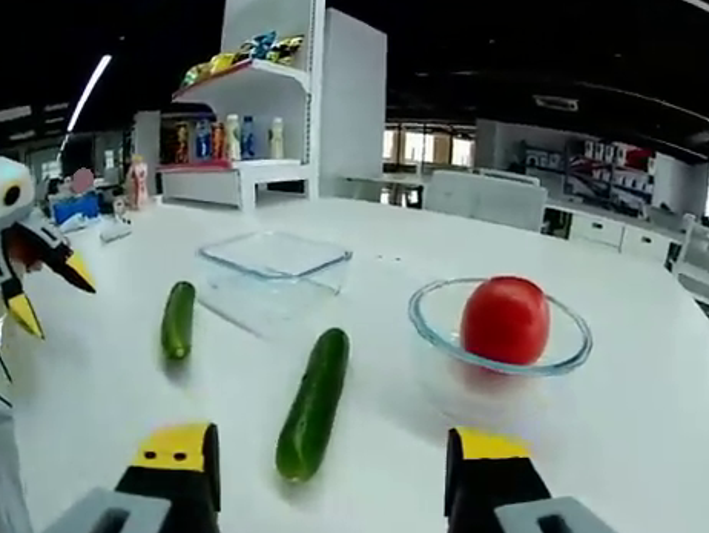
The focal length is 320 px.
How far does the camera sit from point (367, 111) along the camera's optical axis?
3178 millimetres

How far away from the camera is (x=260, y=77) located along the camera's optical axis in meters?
1.029

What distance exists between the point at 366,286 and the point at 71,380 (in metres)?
0.398

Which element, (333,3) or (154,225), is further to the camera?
(333,3)

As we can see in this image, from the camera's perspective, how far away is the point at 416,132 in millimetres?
5509

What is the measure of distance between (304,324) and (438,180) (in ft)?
3.226

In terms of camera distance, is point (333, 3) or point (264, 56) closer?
point (264, 56)

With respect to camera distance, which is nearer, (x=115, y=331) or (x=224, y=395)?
(x=224, y=395)

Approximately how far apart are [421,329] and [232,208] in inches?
40.00

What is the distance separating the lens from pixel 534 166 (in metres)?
5.345

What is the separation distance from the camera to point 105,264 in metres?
0.513

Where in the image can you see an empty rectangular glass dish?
(273,266)

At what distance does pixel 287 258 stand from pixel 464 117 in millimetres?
5728

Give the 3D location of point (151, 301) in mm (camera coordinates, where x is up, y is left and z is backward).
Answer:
(-48, 280, -382)

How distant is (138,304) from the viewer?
14.59 inches

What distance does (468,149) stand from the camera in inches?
207.35

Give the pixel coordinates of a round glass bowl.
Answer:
(442, 350)

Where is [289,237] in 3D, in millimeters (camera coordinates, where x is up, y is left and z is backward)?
(45, 100, -491)

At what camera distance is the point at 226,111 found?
4.601 ft
